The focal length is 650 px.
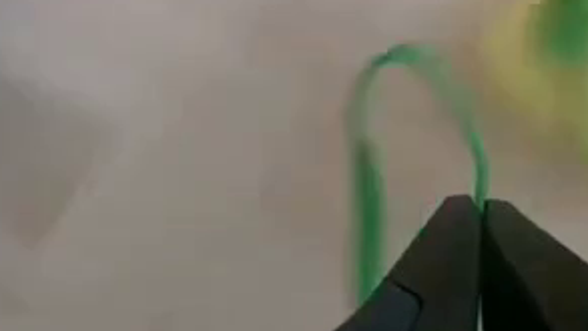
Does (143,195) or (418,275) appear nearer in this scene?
(418,275)

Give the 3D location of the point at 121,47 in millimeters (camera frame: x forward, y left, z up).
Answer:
(227, 55, 39)

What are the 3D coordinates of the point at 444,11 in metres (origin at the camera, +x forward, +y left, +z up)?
(0.224, -0.053, 0.055)

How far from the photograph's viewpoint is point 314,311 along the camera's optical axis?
24.4 centimetres

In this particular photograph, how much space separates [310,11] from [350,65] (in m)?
0.023

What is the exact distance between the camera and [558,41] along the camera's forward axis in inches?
8.82

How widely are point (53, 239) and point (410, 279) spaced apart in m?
0.189

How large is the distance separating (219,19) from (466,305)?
0.175 metres

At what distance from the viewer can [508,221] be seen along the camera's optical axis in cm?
9.2

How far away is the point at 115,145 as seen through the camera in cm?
23.3

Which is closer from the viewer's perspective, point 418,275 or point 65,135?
point 418,275

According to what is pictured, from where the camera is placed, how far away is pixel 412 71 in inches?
8.97

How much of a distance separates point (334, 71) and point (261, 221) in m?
0.058

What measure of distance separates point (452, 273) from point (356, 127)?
0.159 meters

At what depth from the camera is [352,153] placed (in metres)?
0.233

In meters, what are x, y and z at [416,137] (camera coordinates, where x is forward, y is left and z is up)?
(0.232, -0.044, 0.010)

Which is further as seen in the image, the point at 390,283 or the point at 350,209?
the point at 350,209

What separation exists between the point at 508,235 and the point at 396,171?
14.8 cm

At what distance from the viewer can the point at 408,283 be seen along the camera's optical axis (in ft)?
0.241

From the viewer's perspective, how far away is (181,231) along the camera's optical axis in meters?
0.239

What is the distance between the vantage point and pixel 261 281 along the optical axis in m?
0.242
